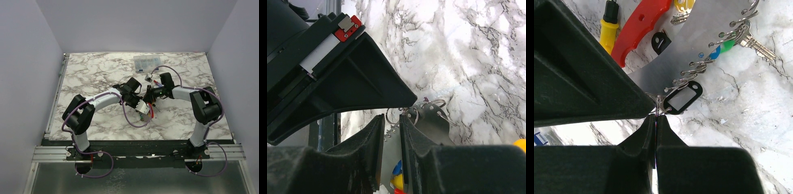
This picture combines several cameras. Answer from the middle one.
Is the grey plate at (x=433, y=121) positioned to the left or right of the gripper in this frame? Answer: right
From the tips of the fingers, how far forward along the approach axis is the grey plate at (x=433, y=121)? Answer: 0.8cm
